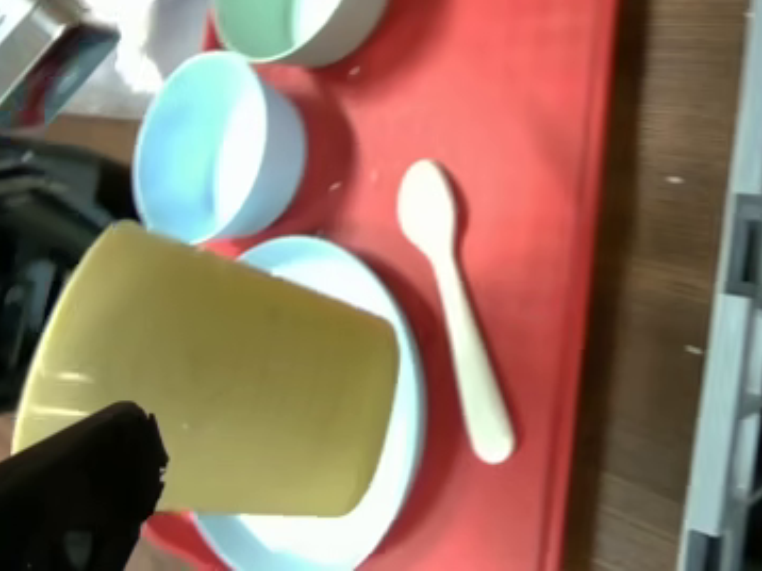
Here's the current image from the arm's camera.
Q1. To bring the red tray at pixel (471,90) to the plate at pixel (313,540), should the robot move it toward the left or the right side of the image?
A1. left

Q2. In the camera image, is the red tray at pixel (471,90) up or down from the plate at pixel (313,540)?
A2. up

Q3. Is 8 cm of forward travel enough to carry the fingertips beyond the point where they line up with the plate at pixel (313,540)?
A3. no

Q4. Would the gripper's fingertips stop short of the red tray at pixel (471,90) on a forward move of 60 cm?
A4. no

